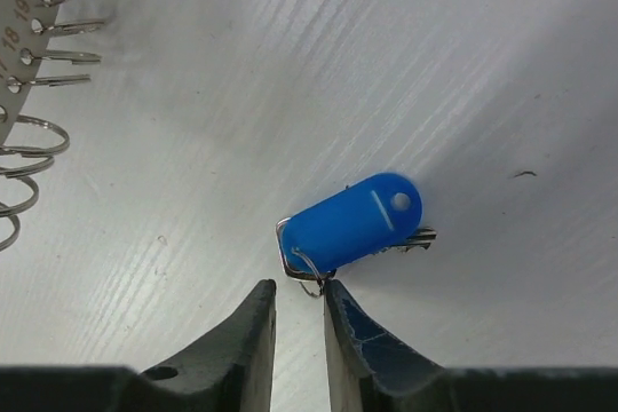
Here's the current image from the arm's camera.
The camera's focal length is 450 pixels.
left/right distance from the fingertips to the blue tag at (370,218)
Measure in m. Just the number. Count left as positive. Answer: -0.021
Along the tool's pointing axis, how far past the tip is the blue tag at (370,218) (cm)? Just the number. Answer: 0.6
